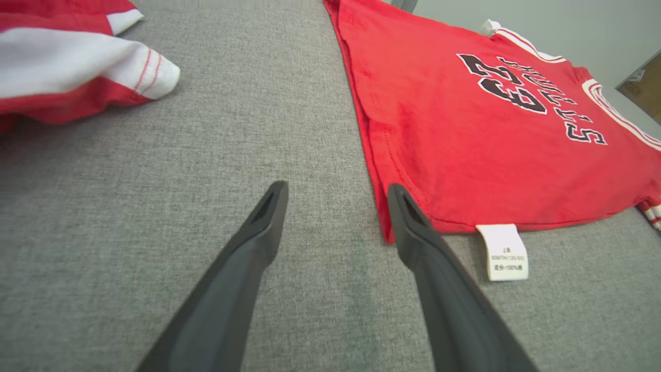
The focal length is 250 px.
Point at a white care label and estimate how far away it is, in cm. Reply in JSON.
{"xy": [506, 248], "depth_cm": 12.8}
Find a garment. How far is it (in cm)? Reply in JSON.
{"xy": [494, 130], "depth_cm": 19.7}
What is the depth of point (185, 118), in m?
0.135
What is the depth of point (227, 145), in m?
0.132
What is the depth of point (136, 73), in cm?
12.0
